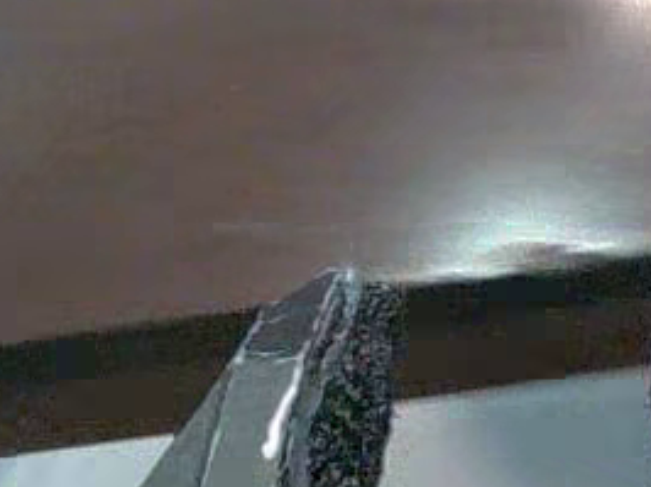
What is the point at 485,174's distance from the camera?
172mm

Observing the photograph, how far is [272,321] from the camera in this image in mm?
95

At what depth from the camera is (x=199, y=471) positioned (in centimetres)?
7.7

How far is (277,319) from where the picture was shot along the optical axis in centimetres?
9.5

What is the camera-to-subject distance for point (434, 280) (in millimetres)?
159

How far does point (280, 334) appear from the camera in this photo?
0.301 feet
